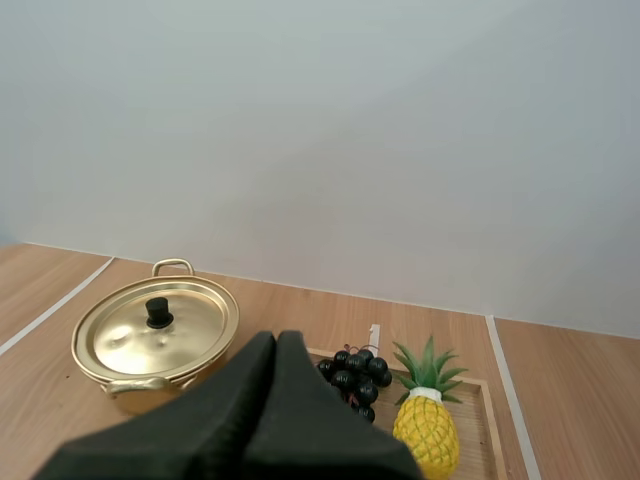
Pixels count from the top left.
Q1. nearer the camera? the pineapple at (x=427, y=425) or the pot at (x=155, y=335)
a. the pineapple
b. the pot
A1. a

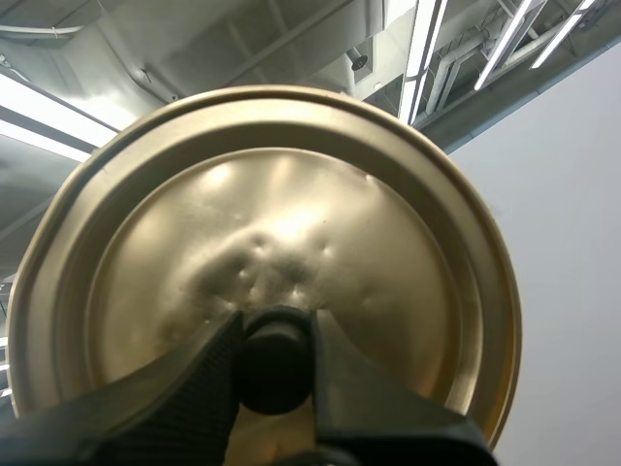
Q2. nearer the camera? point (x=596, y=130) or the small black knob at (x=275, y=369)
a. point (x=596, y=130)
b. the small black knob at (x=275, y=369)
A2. b

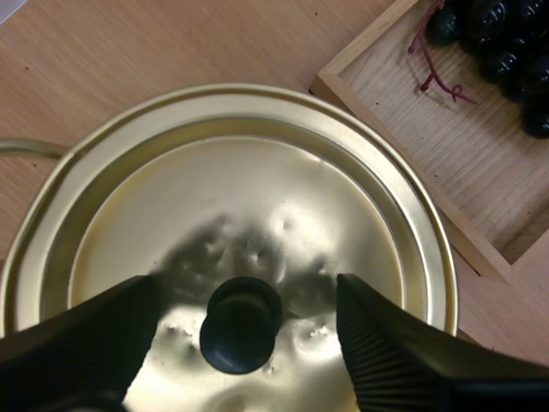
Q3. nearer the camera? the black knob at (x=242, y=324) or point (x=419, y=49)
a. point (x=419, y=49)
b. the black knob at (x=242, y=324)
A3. b

